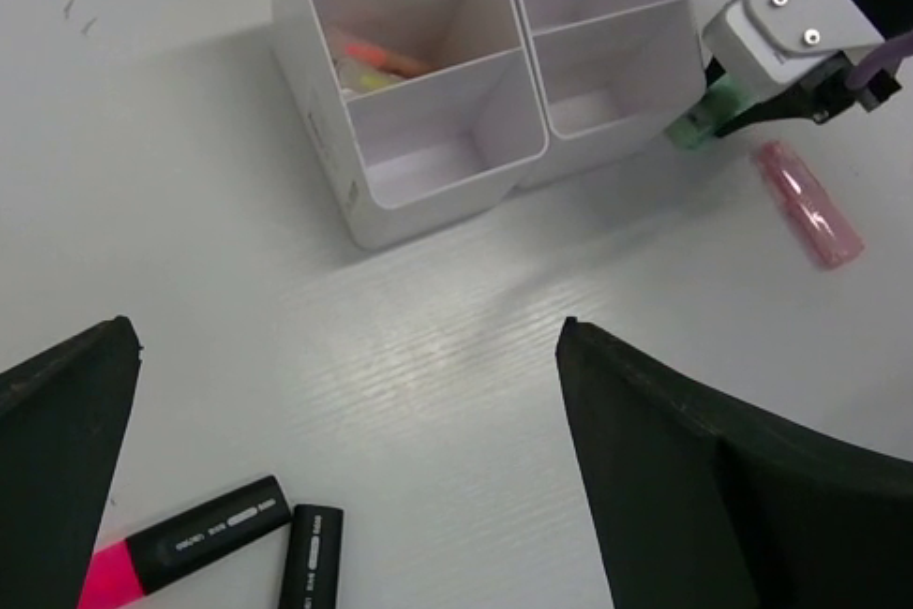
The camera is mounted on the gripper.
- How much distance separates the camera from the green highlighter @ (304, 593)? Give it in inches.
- It's 13.2 inches away.
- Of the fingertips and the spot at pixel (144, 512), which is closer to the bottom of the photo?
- The spot at pixel (144, 512) is nearer the bottom of the photo than the fingertips.
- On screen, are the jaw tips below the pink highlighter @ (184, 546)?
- No.
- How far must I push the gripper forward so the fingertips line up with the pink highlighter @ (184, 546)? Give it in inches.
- Approx. 1.1 inches.
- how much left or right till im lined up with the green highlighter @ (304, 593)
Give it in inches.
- Estimate: 1.1 inches to the left.
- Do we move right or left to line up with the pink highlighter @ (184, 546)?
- For the pink highlighter @ (184, 546), it's left.
